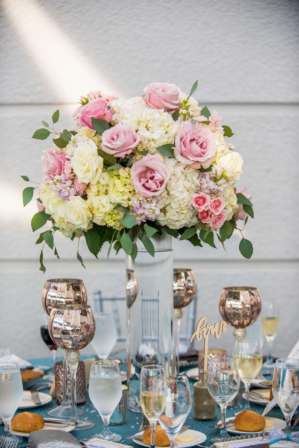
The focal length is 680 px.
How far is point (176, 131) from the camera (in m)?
1.710
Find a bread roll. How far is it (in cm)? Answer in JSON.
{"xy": [27, 422], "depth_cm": 165.3}
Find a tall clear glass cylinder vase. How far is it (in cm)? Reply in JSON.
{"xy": [149, 312], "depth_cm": 179.2}
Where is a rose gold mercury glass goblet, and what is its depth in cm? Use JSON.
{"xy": [55, 298], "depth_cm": 186.1}
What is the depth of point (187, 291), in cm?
207.5
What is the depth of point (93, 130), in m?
1.729
